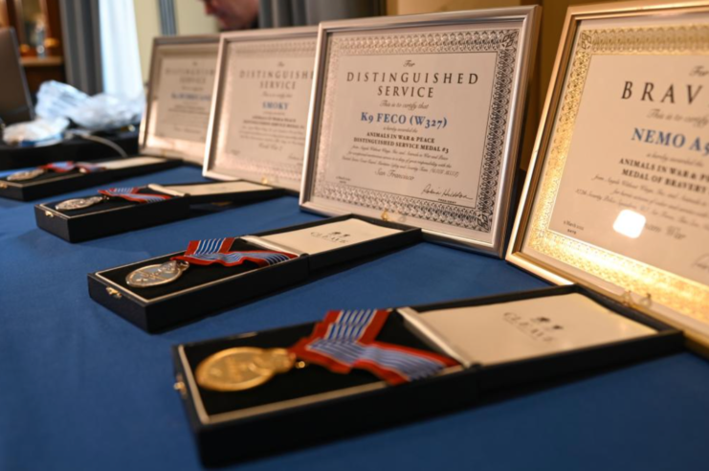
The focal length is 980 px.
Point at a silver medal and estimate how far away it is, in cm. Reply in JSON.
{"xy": [156, 274], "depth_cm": 57.6}
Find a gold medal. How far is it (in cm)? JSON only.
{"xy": [243, 368], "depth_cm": 44.8}
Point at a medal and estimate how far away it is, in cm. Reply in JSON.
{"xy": [323, 351], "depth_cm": 45.7}
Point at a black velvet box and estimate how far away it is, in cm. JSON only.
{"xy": [368, 396], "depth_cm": 42.9}
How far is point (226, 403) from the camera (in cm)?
42.4
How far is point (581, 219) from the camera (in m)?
0.573
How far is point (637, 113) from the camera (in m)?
0.544
